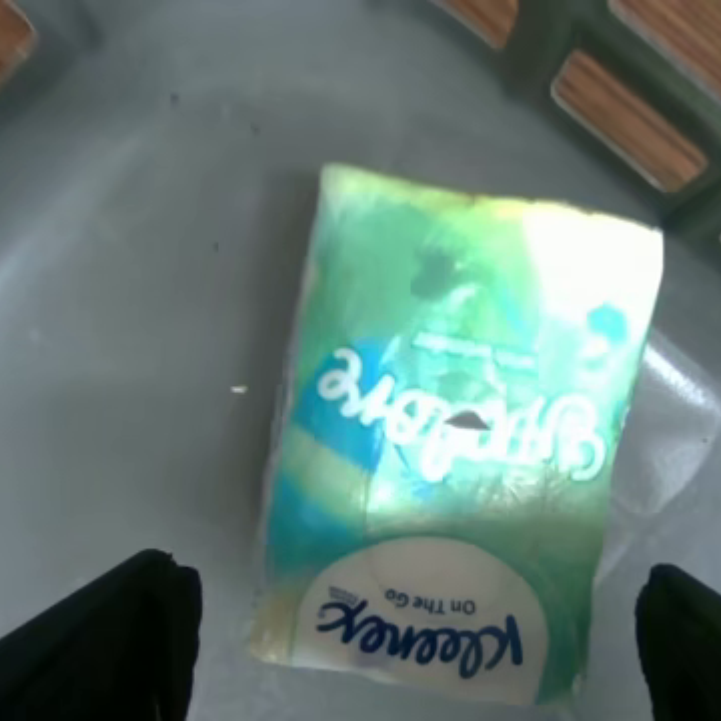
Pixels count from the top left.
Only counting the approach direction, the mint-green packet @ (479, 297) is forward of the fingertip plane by 18 mm.
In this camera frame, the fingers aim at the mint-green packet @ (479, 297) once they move up.
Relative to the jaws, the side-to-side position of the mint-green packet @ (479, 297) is 10 mm right.
